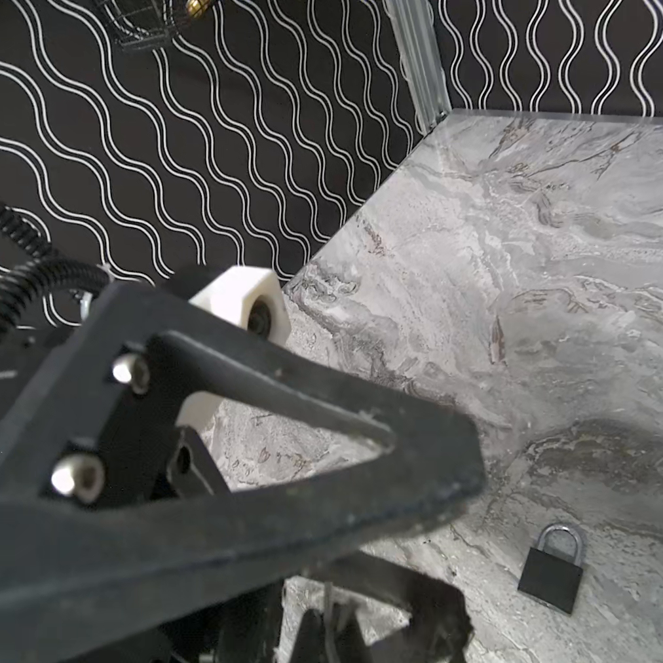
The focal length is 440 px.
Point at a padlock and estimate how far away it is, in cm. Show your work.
Pixel: (549, 582)
Edge pixels: (543, 602), (567, 524)
Span in the image = sqrt((567 - 543)^2 + (602 - 524)^2) = 82 px
Physical span: about 5.3 cm
Distance from the camera = focal length * physical span / span in the image = 440 * 5.3 / 82 = 28.4 cm
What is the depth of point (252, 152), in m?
0.556
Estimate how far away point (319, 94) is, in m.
0.582
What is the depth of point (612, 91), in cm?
50.4
